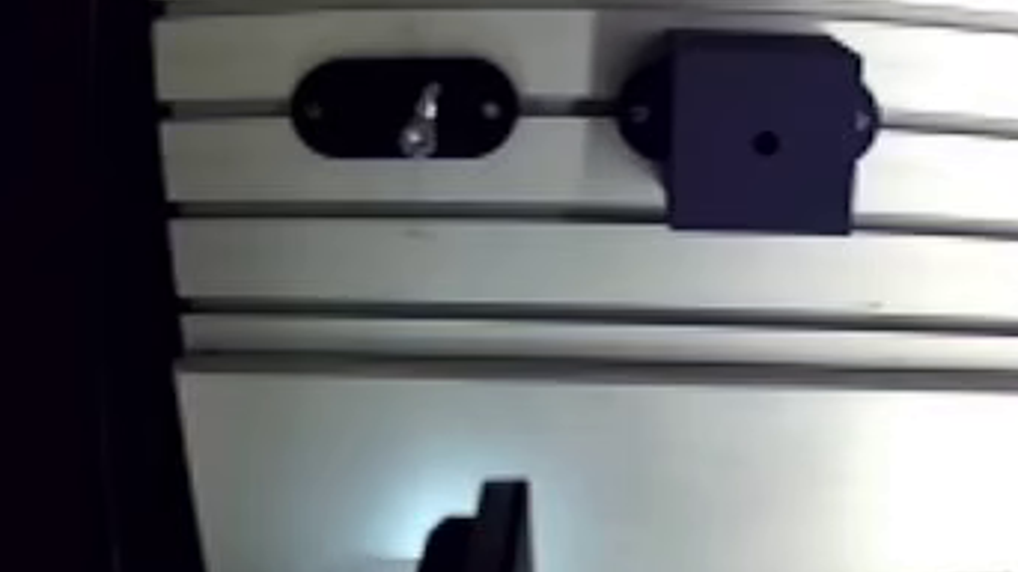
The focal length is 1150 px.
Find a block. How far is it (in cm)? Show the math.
Pixel: (760, 129)
Opposite edges: (742, 230), (750, 33)
Apparent span = sqrt((750 - 742)^2 + (230 - 33)^2) = 197 px
Actual span: about 8.0 cm
Distance = focal length * actual span / apparent span = 1150 * 8.0 / 197 = 46.7 cm
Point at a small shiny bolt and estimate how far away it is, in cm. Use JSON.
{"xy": [424, 117], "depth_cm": 47.1}
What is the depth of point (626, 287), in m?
0.543
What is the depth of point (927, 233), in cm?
53.1
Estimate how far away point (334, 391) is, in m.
0.553
